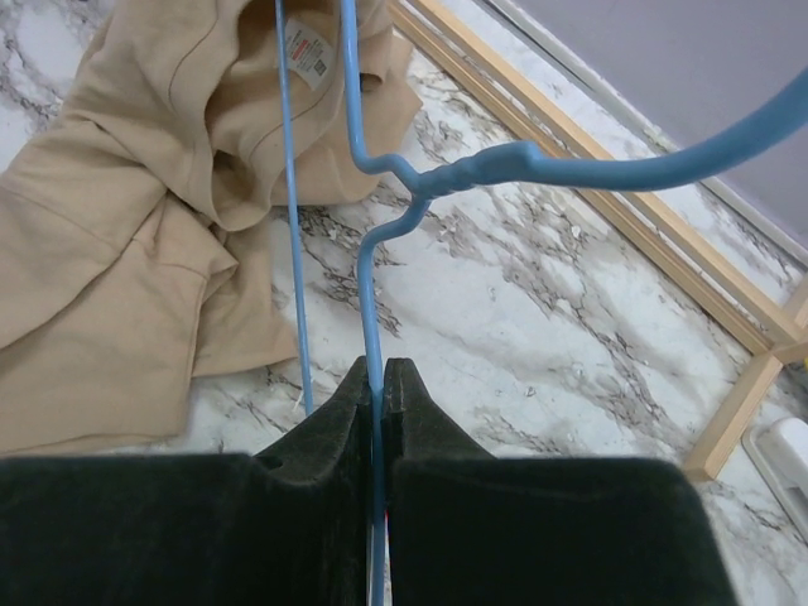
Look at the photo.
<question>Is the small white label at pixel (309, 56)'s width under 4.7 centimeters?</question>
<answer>Yes</answer>
